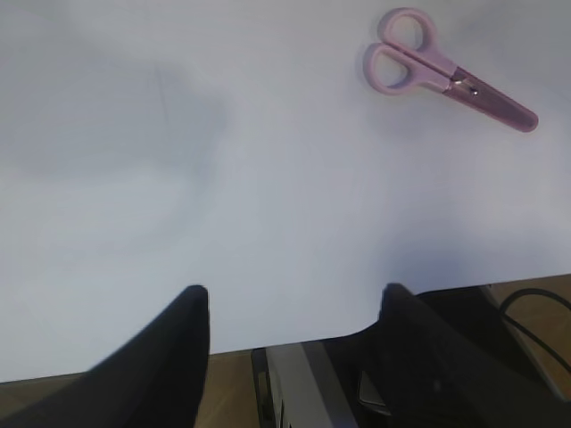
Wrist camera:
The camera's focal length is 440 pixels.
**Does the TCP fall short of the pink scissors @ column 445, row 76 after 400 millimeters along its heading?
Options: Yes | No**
No

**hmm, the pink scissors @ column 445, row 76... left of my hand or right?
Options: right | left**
right

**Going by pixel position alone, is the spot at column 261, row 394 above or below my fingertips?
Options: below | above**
below

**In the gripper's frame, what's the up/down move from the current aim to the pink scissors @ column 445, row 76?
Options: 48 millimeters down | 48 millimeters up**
48 millimeters up

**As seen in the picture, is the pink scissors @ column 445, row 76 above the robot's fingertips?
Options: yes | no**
yes

